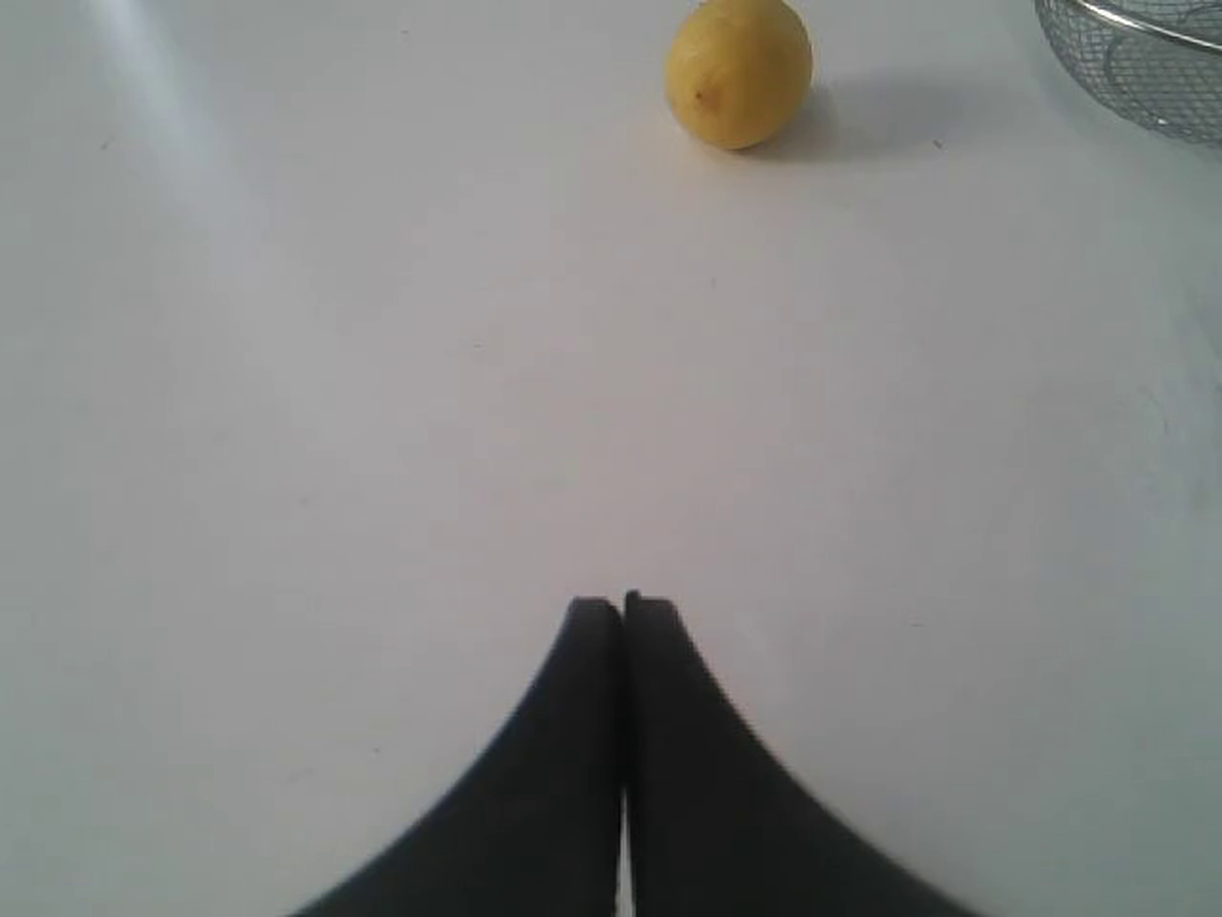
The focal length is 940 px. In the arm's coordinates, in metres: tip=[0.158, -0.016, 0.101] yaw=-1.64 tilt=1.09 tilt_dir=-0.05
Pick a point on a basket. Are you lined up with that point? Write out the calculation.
Basket: at (1142, 56)
Where the gripper would land, going straight down: (633, 915)
Offset right in the picture ≈ 0.193 m
Offset up in the picture ≈ 0.278 m
Picture right, in the arm's axes = (cos(yaw), sin(yaw)) = (cos(-1.64), sin(-1.64)) = (-0.069, -0.998)
Picture up, in the arm's axes = (-sin(yaw), cos(yaw)) = (0.998, -0.069)
Move = offset right * picture right + offset up * picture up = 0.193 * (-0.069, -0.998) + 0.278 * (0.998, -0.069) = (0.264, -0.212) m
Target = tip + move = (0.158, -0.016) + (0.264, -0.212) = (0.422, -0.228) m
Length of the move = sqrt(0.264^2 + (-0.212)^2) = 0.339 m
Lined up (within 0.02 m)? 0.339 >= 0.02, so no
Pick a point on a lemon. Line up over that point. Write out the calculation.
Lemon: at (739, 71)
Where the gripper would land, going straight down: (633, 915)
Offset right in the picture ≈ 0.044 m
Offset up in the picture ≈ 0.272 m
Picture right, in the arm's axes = (cos(yaw), sin(yaw)) = (cos(-1.64), sin(-1.64)) = (-0.069, -0.998)
Picture up, in the arm's axes = (-sin(yaw), cos(yaw)) = (0.998, -0.069)
Move = offset right * picture right + offset up * picture up = 0.044 * (-0.069, -0.998) + 0.272 * (0.998, -0.069) = (0.268, -0.063) m
Target = tip + move = (0.158, -0.016) + (0.268, -0.063) = (0.426, -0.079) m
Length of the move = sqrt(0.268^2 + (-0.063)^2) = 0.275 m
Lined up already (within 0.02 m)? 0.275 >= 0.02, so no
